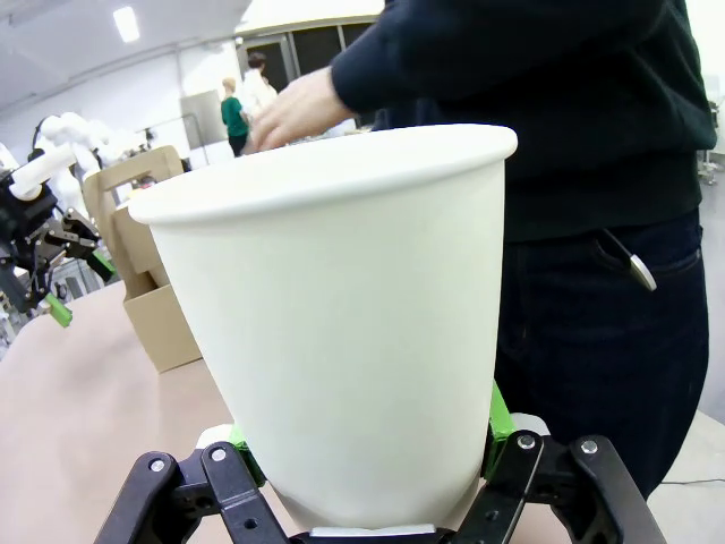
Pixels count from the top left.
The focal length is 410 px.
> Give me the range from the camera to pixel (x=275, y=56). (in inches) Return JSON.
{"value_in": 203.8}
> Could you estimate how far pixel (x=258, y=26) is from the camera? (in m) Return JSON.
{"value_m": 4.758}
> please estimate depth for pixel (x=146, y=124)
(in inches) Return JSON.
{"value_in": 187.8}
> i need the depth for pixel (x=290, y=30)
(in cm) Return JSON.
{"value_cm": 505.0}
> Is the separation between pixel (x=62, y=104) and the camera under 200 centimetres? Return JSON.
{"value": false}
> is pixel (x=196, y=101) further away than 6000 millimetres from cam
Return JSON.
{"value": false}
